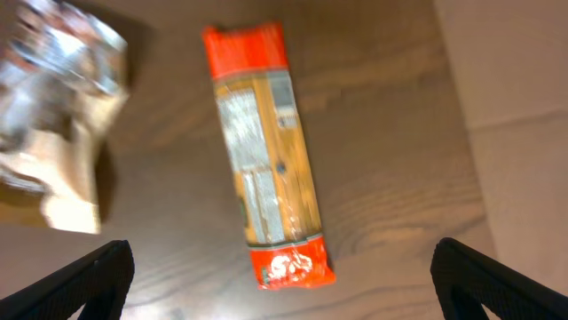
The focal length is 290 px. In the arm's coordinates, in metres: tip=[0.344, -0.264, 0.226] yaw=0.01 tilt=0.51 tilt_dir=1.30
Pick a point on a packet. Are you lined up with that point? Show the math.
Packet: at (263, 133)
Spot straight below the gripper: (251, 204)
Offset right in the picture ≈ 0.011 m
Offset up in the picture ≈ 0.071 m
Picture right, in the arm's axes = (cos(yaw), sin(yaw)) = (cos(0.01), sin(0.01)) = (1.000, 0.010)
Picture up, in the arm's axes = (-sin(yaw), cos(yaw)) = (-0.010, 1.000)
Move = offset right * picture right + offset up * picture up = 0.011 * (1.000, 0.010) + 0.071 * (-0.010, 1.000) = (0.010, 0.071) m
Target = tip + move = (0.344, -0.264) + (0.010, 0.071) = (0.354, -0.193) m
Length of the move = sqrt(0.010^2 + 0.071^2) = 0.072 m
Lined up (within 0.02 m)? 0.072 >= 0.02, so no
